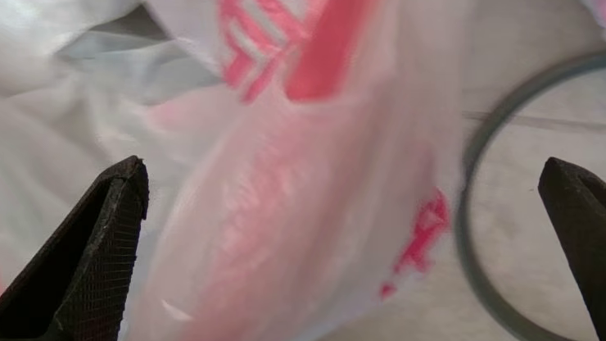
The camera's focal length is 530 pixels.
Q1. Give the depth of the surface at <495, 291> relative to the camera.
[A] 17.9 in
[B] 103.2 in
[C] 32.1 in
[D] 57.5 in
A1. A

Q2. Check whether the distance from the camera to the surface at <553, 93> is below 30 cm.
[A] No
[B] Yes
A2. A

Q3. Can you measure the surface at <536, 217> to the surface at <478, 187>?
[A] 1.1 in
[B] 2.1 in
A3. B

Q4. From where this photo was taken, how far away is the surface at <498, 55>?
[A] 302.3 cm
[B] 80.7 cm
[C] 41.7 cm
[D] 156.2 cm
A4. C

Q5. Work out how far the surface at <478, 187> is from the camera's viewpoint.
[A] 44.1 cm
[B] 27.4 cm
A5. A

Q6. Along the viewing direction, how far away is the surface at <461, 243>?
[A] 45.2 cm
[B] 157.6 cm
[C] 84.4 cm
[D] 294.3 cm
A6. A

